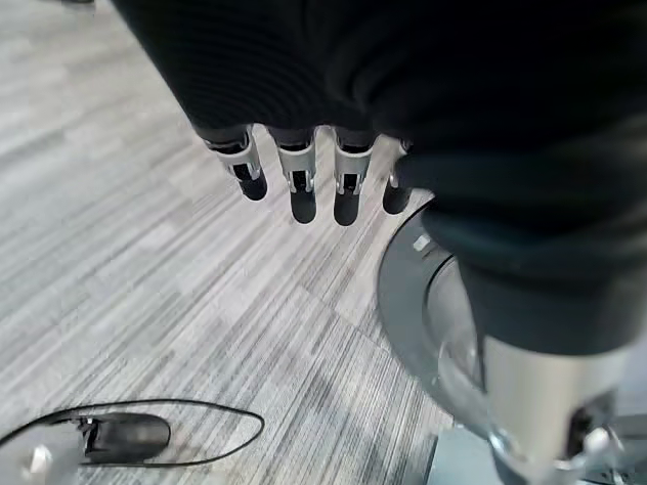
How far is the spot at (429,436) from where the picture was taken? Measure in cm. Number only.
70.3
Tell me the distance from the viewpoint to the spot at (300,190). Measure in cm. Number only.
17.8
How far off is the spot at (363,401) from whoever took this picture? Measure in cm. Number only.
67.2
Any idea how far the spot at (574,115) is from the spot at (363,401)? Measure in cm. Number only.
72.2
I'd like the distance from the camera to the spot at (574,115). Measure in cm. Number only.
5.0
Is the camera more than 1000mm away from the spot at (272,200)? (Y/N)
N
